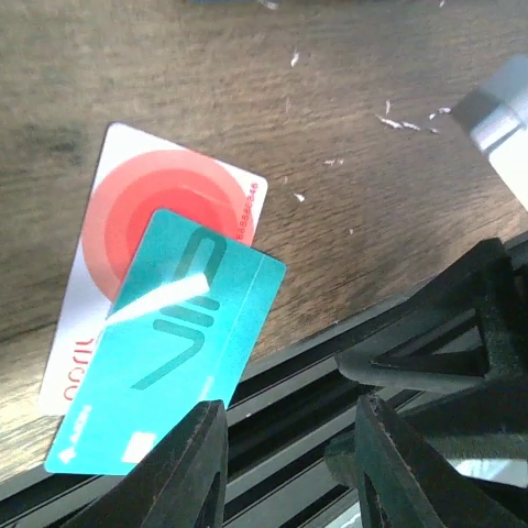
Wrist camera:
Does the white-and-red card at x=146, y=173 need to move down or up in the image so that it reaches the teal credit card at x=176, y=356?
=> Down.
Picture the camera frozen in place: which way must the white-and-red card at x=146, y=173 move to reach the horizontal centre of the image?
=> Right.
